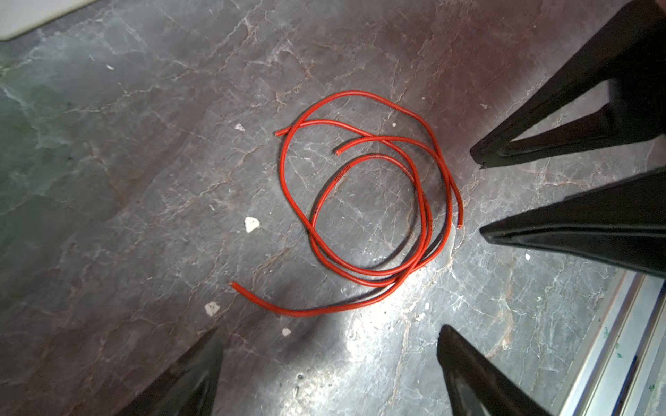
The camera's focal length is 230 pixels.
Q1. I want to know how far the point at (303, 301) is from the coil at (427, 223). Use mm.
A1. 102 mm

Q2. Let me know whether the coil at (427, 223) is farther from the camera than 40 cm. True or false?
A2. false

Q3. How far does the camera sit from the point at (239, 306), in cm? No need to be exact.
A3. 13 cm

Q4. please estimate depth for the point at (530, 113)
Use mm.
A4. 116 mm

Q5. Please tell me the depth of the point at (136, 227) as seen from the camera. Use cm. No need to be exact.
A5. 13 cm

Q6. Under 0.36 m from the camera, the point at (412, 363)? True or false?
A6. true

